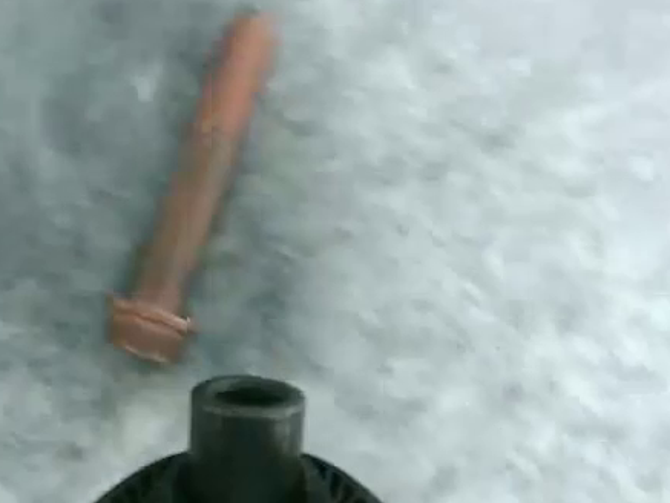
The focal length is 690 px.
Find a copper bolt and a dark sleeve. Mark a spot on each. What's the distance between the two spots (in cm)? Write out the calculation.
Copper bolt: pixel (192, 192), depth ≈ 13.7 cm
Dark sleeve: pixel (244, 436), depth ≈ 10.7 cm
Gap across the image ≈ 4.6 cm
Depth gap = 13.7 − 10.7 = 3.0 cm
Distance = √(gap across the image² + depth gap²) = √(4.6² + 3.0²) = 5.5 cm
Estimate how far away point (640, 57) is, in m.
0.161
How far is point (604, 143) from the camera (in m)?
0.160
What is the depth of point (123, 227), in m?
0.143
